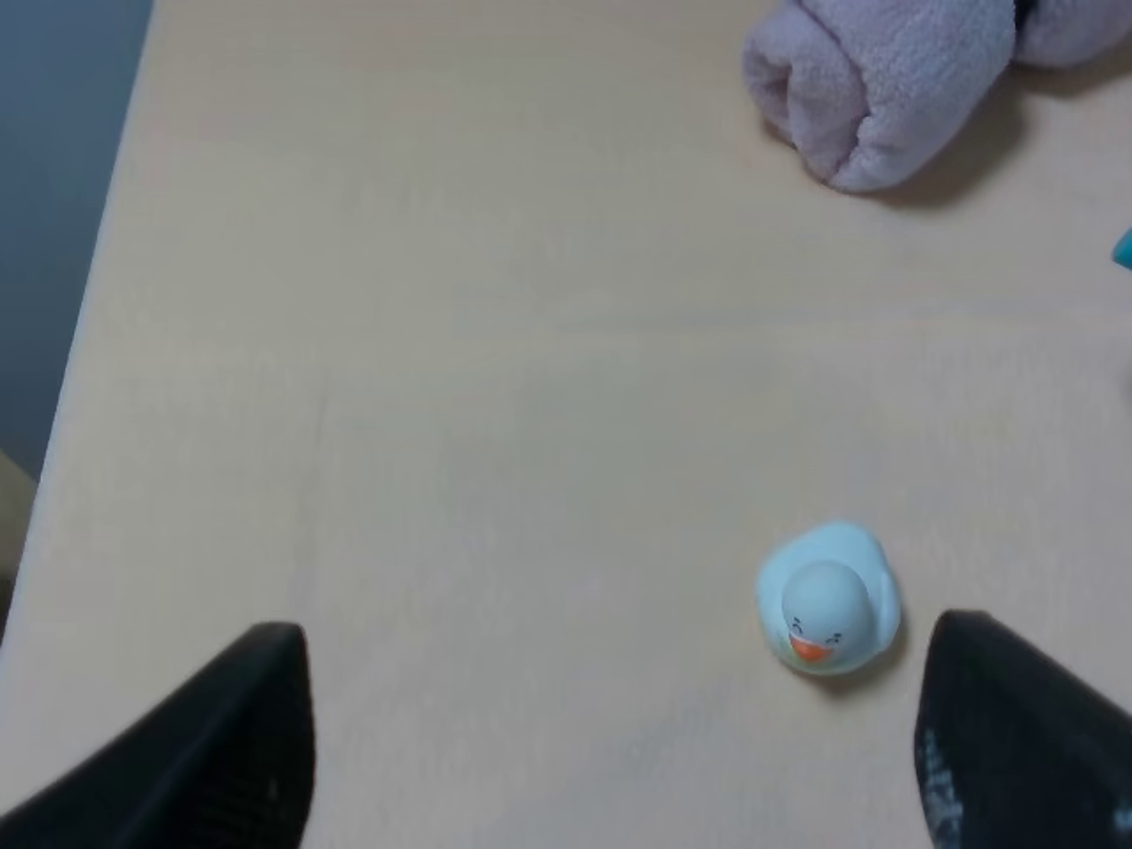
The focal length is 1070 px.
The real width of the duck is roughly 5cm.
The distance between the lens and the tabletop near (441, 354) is 43cm.
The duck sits 33cm from the camera.
